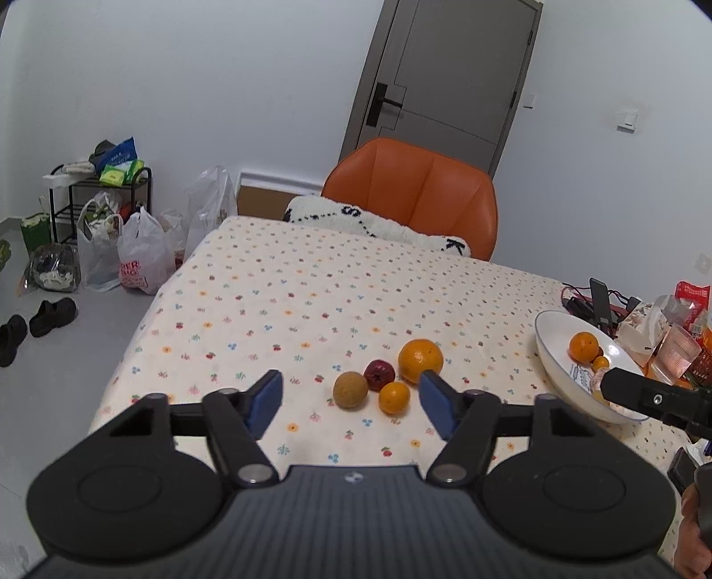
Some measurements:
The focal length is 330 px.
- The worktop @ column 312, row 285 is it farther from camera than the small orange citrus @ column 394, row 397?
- yes
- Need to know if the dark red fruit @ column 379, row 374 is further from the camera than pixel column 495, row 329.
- no
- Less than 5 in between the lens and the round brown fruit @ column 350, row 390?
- no
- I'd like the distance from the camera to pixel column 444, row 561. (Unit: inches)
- Pixel column 444, row 561 sits about 1.5 in away.
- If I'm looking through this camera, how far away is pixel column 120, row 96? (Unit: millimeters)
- I'd say 1189 mm.
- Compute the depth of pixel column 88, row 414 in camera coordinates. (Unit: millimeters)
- Roughly 781 mm.
